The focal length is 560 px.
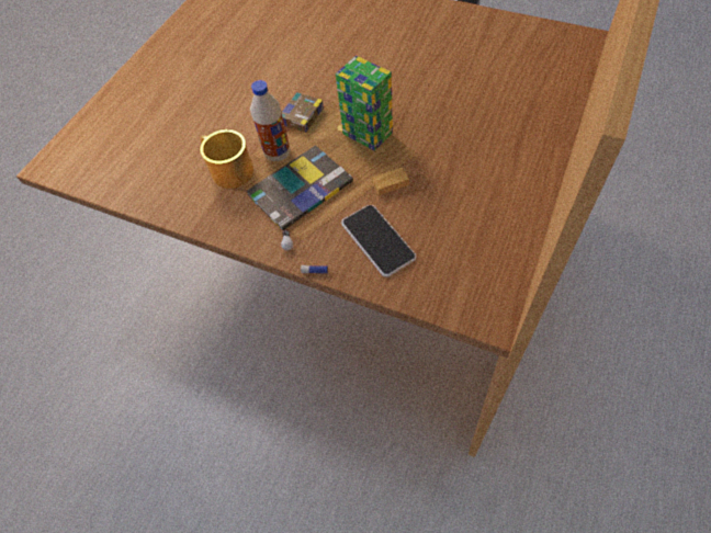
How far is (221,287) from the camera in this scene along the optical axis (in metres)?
1.888

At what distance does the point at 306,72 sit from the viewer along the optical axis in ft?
4.455

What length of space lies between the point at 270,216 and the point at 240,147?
17.8 cm

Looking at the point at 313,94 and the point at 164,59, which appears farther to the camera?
the point at 164,59

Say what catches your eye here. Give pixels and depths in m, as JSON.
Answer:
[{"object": "box", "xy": [302, 112], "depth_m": 1.248}, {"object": "bottle", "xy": [269, 123], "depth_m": 1.117}, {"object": "book", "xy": [298, 186], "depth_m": 1.154}]

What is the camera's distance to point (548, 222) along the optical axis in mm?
1082

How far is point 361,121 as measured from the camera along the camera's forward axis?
3.796ft

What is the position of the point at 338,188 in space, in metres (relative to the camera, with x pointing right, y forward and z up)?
(-0.035, 1.147, 0.162)

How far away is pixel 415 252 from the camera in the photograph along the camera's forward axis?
42.04 inches

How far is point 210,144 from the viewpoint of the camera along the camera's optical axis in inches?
45.81

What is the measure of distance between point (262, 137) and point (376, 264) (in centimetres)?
36.8

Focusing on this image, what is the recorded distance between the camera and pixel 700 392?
1.594 m

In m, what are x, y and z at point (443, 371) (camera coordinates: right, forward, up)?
(0.266, 1.682, -0.314)

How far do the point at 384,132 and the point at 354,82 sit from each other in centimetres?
15.2

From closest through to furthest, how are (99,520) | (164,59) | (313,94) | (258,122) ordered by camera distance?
(258,122) < (313,94) < (164,59) < (99,520)

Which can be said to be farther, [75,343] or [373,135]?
[75,343]

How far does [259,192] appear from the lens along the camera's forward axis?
1.154 m

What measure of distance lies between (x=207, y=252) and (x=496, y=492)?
3.937 ft
